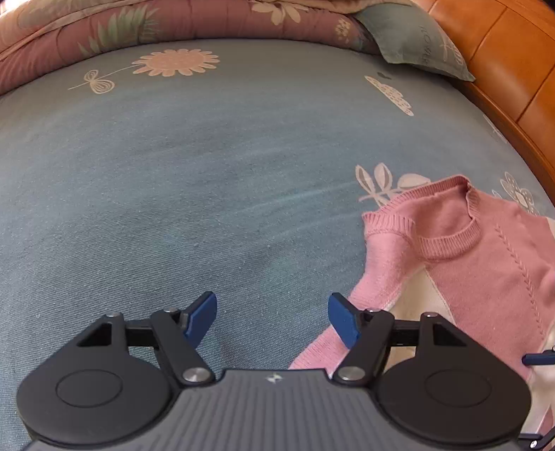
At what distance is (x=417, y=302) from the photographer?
0.630ft

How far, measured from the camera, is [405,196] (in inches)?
10.27

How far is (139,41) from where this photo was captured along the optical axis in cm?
38.6

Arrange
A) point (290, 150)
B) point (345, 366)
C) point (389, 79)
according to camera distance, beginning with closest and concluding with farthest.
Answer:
point (345, 366), point (290, 150), point (389, 79)

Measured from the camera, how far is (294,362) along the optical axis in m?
0.15

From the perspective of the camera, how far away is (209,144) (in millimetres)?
251

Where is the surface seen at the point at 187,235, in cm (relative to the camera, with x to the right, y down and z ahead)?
(-6.8, 0.8, 19.1)

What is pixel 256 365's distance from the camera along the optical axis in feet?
0.50

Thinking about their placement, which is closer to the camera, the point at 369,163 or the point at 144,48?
the point at 369,163

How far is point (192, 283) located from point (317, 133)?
0.22 meters

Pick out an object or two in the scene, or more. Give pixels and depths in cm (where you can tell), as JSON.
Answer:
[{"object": "sweater", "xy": [489, 251], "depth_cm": 24.9}, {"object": "folded quilt", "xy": [170, 21], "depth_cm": 38.2}, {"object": "grey-green pillow", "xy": [411, 35], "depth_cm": 48.6}, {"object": "orange wooden headboard", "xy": [506, 49]}]

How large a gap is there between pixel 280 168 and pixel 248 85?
0.567 ft

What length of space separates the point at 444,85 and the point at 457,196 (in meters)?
0.63

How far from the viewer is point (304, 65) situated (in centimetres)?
42.4

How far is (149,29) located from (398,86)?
54.0 centimetres

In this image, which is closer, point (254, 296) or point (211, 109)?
point (254, 296)

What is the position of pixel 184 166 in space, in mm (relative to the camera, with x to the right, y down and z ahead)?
(-85, -55, 229)

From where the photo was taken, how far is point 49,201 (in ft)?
0.57
